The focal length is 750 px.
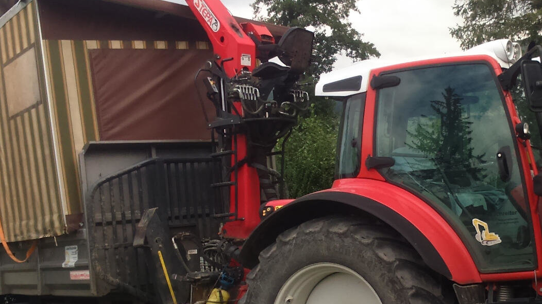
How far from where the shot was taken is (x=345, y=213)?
16.2 feet

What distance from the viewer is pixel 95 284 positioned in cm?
697

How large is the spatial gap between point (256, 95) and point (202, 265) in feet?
5.36

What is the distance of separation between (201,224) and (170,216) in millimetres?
317

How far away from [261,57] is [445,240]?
3287mm

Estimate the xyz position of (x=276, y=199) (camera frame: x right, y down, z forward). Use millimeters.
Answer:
(56, 446, 7027)

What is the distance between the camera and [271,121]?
6.83 m

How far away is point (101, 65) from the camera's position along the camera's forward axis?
756 cm

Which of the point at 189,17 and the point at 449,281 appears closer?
the point at 449,281

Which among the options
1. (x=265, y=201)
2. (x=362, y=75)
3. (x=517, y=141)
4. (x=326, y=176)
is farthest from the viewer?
(x=326, y=176)

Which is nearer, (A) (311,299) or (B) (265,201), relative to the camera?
(A) (311,299)

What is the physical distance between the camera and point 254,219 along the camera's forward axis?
271 inches

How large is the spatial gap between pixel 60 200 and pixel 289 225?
278 cm

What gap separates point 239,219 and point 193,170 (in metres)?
0.84

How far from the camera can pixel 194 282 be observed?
6.65 metres

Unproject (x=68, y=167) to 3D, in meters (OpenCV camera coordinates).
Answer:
(-1.84, 0.15, 7.22)

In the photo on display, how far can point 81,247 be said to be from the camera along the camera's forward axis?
7207 mm

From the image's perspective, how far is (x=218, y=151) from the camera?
7117mm

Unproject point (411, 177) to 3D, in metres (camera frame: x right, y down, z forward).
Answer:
(0.89, 0.16, 4.70)

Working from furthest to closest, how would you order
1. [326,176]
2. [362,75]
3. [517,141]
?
[326,176] > [362,75] > [517,141]

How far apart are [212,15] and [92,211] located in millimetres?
2114

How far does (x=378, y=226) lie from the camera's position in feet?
15.6
